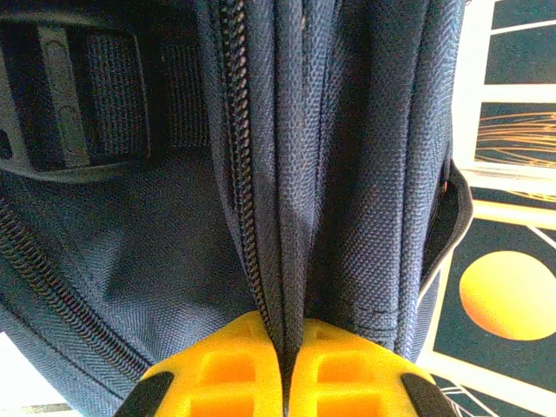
Give me the range from the camera to point <281, 70>.
Answer: Maybe 6.6 centimeters.
Compare the depth of point <530, 268> and point <402, 139>; which is closer to the camera?
Answer: Point <402, 139>.
need distance point <402, 139> to point <484, 189>
Answer: About 84.5 centimeters.
point <484, 189> further from lens than point <379, 241>
Answer: yes
How far is point <388, 141> from where the picture was taken?
Answer: Approximately 7.7 centimeters.
Work out how far point <388, 141> is from point <281, 70>.
Answer: I'd say 2.9 centimeters.
Could you estimate how far point <317, 20> is from the camera?
Answer: Roughly 6.5 centimeters from the viewpoint.
